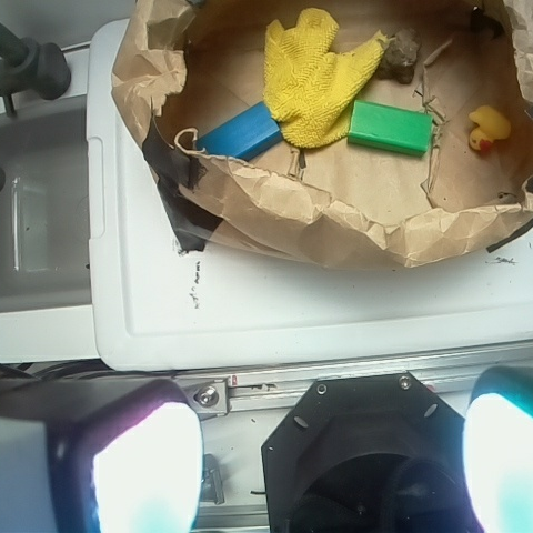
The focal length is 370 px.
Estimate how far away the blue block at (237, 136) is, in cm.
27.8
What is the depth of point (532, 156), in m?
0.233
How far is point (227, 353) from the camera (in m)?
0.281
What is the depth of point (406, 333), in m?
0.280
